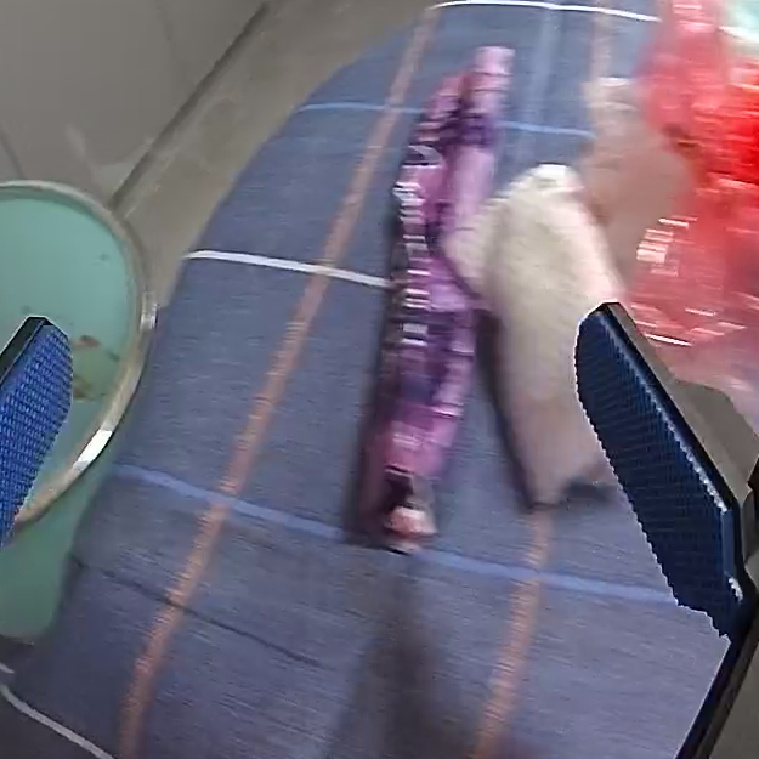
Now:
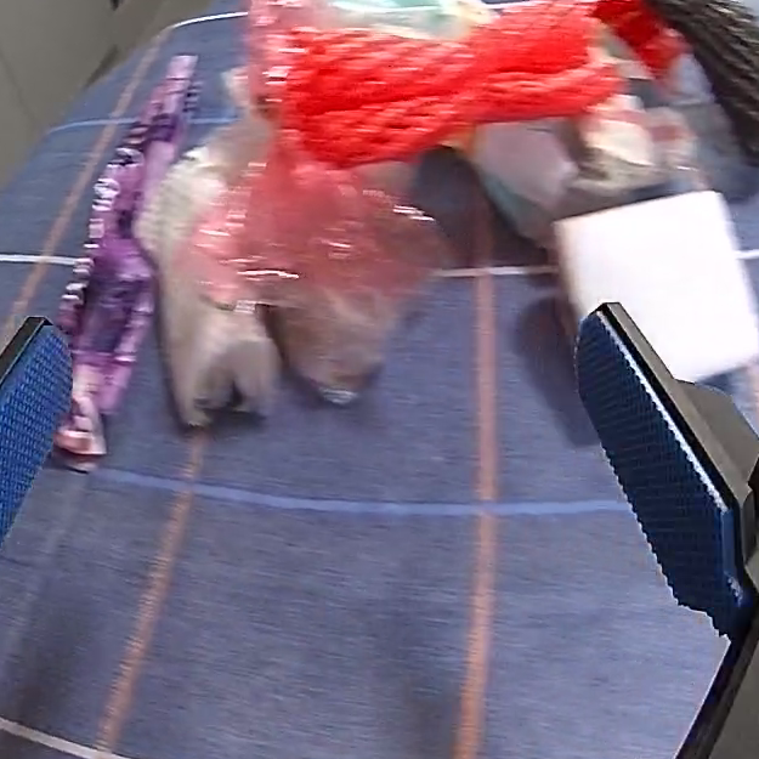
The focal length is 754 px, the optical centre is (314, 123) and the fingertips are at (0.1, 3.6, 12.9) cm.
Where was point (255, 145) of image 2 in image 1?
[658, 182]
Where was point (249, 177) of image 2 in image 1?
[672, 225]
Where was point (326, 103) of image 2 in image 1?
out of view
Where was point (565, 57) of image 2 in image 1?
out of view
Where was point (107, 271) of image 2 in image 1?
[421, 298]
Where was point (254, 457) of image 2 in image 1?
[607, 539]
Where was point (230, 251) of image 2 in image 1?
[656, 315]
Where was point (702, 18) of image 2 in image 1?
out of view
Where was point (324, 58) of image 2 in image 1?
out of view
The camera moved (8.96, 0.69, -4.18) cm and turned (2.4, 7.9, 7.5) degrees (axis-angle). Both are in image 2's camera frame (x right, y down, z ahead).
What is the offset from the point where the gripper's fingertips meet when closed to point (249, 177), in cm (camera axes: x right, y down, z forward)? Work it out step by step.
Match in image 1: (672, 225)
Lens distortion: too large to triangulate
Depth by eye ≈ 22.3 cm
Right of the camera = (x − centre x) × depth ÷ focal length = (249 − 314) × 22.3 ÷ 754 = -1.9 cm
Down from the camera = (y − centre y) × depth ÷ focal length = (177 − 123) × 22.3 ÷ 754 = 1.6 cm
Offset = (right, down, depth) − fingertips = (-1.9, 1.6, 22.3) − (0.1, 3.6, 12.9) = (-2.0, -2.0, 9.4) cm
If I closed now, would that point be between the fingertips? no
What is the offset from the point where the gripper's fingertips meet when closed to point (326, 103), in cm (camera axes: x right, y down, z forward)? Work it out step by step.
Match in image 1: out of view, so can't triangulate
Depth by eye ≈ 21.0 cm
Right of the camera = (x − centre x) × depth ÷ focal length = (326 − 314) × 21.0 ÷ 754 = 0.3 cm
Down from the camera = (y − centre y) × depth ÷ focal length = (103 − 123) × 21.0 ÷ 754 = -0.6 cm
Offset = (right, down, depth) − fingertips = (0.3, -0.6, 21.0) − (0.1, 3.6, 12.9) = (0.2, -4.2, 8.1) cm
If I closed now, would that point be between the fingertips? no
